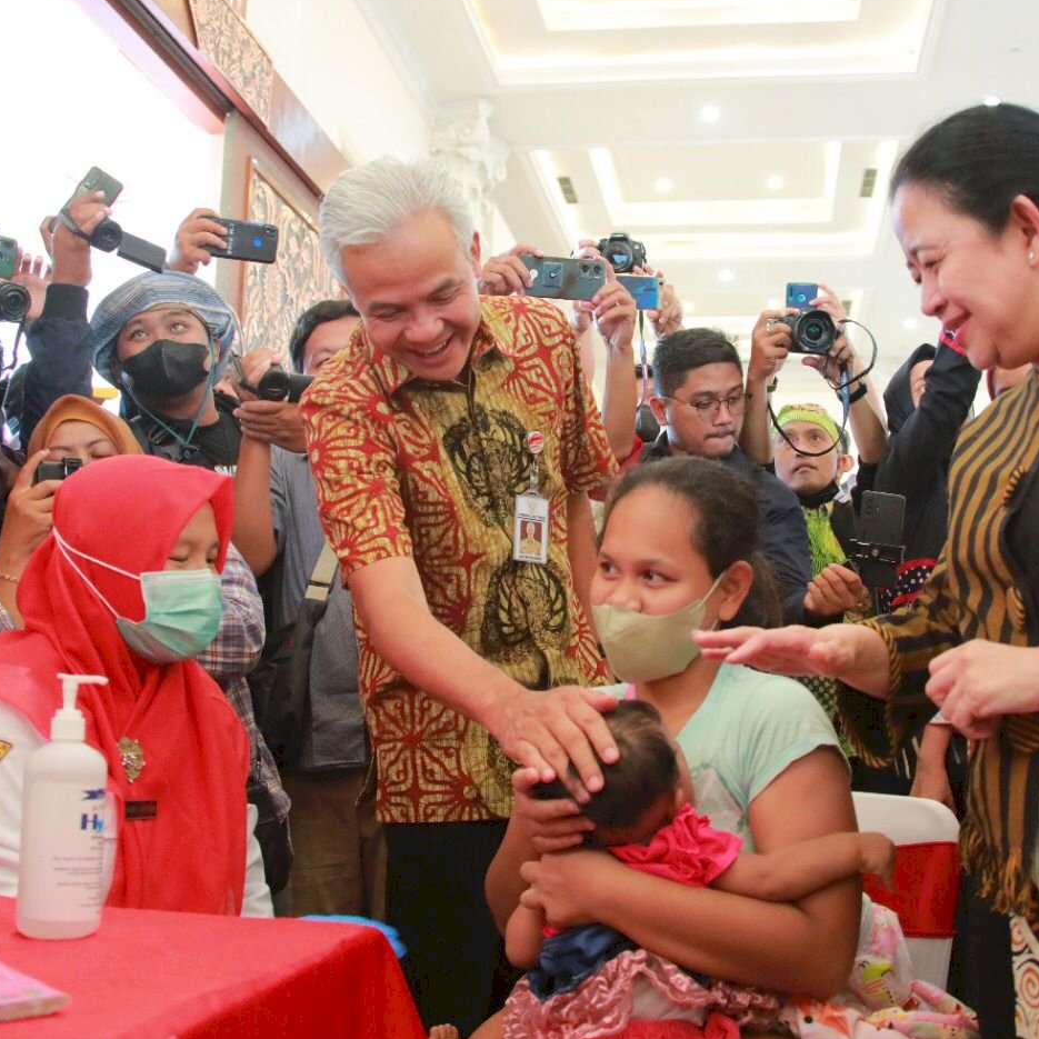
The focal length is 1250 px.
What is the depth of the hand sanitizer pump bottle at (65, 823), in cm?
115.8
